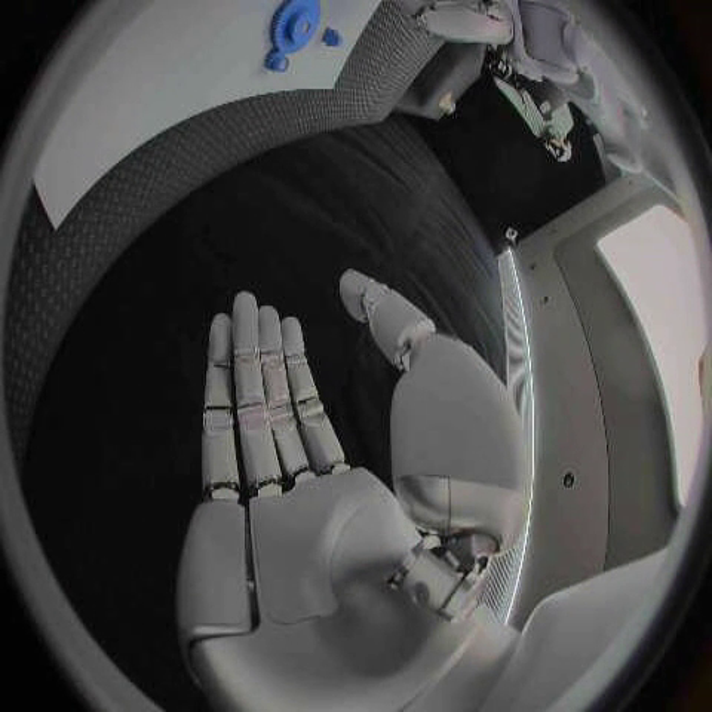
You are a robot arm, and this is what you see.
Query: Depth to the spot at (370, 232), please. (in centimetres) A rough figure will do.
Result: 93 cm
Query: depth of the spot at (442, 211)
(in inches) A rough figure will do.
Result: 64 in
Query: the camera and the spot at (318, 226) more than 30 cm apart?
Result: yes
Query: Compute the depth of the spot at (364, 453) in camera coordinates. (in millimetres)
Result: 618 mm
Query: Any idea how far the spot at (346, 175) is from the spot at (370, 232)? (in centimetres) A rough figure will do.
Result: 34 cm
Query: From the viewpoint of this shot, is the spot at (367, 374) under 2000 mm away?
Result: yes
